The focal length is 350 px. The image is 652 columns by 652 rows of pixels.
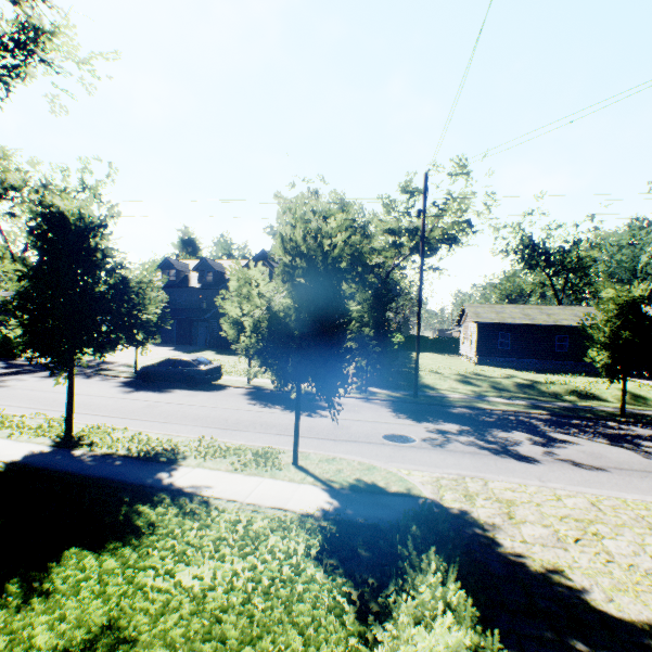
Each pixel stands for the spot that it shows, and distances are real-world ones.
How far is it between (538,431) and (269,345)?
1149 cm

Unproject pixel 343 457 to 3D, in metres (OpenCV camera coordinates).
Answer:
(0.47, 3.54, 9.29)

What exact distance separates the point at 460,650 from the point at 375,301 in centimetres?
1702

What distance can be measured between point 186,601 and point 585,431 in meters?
15.3

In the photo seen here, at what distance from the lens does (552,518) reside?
6.64 meters

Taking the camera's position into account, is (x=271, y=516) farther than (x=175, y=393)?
No

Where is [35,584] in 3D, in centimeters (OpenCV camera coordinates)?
(-346, 307, 408)

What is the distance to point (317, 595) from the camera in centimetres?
410

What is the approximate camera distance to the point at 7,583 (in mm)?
3972

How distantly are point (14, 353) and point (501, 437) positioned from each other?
1414 inches

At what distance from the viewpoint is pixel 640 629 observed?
3991 mm

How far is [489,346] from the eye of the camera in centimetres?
3420

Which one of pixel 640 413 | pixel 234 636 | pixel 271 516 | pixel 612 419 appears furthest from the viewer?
pixel 640 413

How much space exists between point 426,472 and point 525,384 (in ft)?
59.6

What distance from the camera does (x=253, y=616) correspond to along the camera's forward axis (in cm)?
368

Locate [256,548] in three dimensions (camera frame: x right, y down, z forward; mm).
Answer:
(-1040, 3331, 5138)

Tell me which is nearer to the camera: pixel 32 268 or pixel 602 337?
pixel 32 268

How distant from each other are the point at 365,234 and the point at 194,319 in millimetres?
26665

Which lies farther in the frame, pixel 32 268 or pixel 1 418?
pixel 1 418

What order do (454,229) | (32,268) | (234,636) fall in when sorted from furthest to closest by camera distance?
(454,229), (32,268), (234,636)

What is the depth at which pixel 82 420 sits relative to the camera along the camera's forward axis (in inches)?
474

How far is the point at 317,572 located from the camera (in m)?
4.68

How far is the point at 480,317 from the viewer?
3450cm
